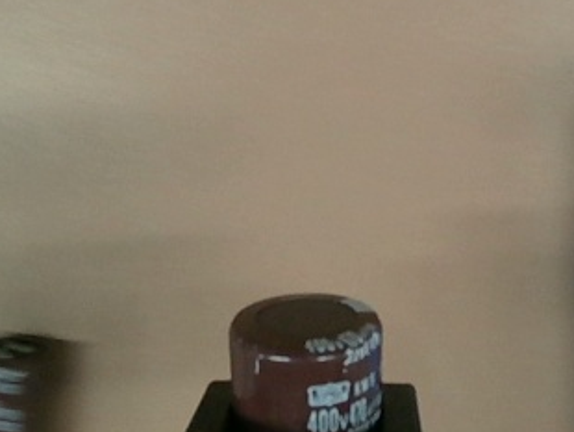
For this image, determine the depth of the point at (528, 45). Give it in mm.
261 mm
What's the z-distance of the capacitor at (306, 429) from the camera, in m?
0.132 m
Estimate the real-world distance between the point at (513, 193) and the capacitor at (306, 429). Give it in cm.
17.1 cm
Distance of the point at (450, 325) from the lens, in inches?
11.3 in
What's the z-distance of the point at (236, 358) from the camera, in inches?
5.5 in
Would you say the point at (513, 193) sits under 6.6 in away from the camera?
No
